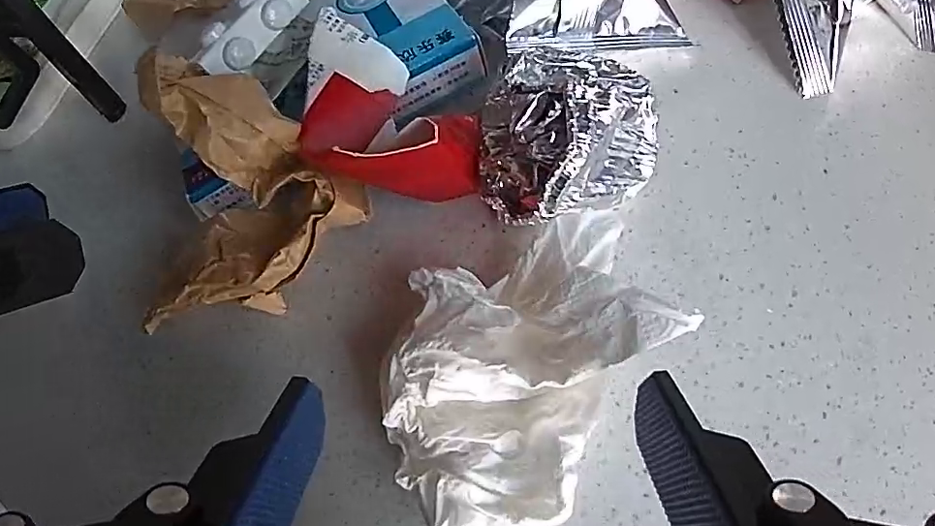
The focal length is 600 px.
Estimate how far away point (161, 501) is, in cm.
7.1
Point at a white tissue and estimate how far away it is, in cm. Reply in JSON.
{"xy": [495, 374], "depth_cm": 12.7}
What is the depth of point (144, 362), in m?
0.172
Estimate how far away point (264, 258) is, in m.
0.155
